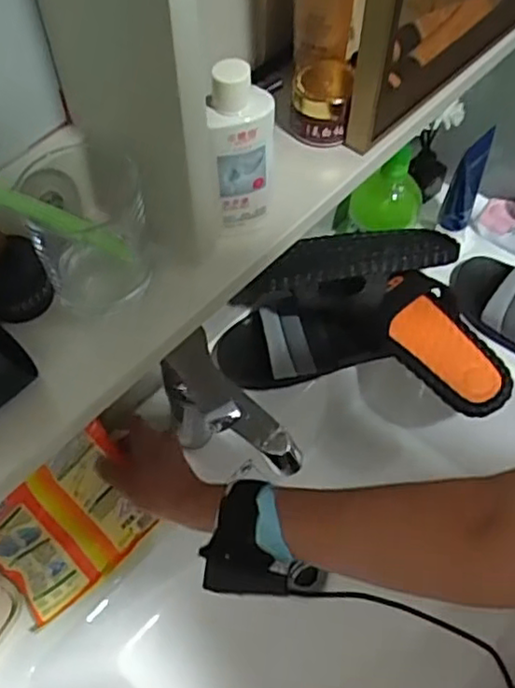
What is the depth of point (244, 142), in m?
0.405
